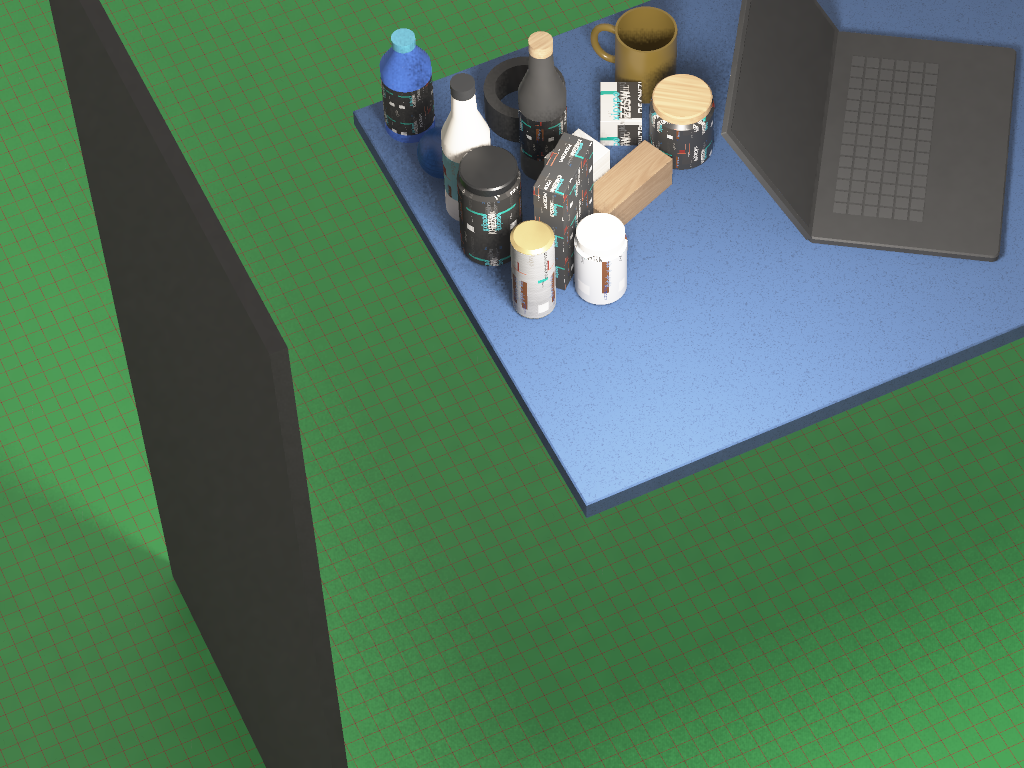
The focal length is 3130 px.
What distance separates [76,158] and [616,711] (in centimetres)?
137.0

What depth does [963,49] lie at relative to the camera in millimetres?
4051

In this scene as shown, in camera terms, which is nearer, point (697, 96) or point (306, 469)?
point (697, 96)

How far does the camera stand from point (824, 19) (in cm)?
404.5

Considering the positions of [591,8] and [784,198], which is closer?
[784,198]

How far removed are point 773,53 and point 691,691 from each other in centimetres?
106.9

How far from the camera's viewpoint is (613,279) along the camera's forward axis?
149.47 inches

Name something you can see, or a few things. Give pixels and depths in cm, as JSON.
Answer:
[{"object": "jar", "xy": [488, 204], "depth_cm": 377.3}, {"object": "laptop", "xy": [872, 131], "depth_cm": 397.4}]

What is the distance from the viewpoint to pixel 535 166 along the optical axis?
393.5 centimetres

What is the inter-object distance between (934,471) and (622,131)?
3.387 feet

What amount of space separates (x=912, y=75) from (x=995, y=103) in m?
0.113

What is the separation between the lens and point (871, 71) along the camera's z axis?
4.032 metres

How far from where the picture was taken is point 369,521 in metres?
4.720

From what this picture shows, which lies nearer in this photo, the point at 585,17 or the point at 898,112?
the point at 898,112

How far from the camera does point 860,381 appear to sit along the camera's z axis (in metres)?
3.760

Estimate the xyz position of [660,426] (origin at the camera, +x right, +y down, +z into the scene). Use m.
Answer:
(0.177, 0.051, 3.729)

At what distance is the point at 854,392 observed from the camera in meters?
3.751

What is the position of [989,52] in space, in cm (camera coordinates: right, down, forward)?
(61.8, -42.9, 404.7)
